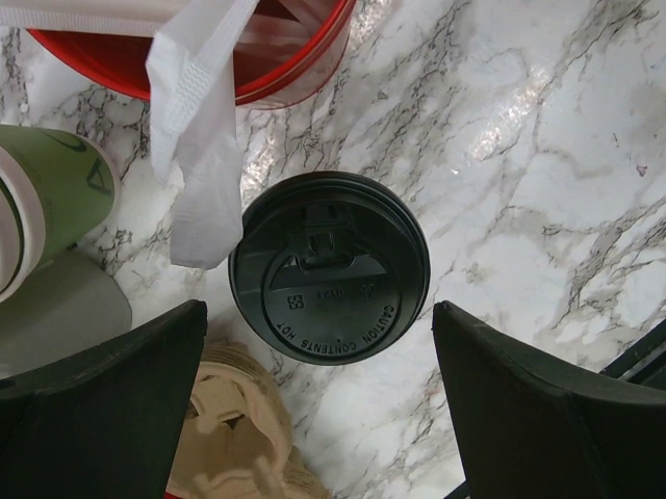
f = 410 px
Of the lidless green cup @ (51, 199) and the red cup @ (277, 79), the one with less distance to the fingertips is the red cup.
With the gripper as reference, the white straw wrapper @ (199, 155) sits to the left.
Measured at the fingertips, my distance to the takeout coffee @ (330, 268) is 26 mm.
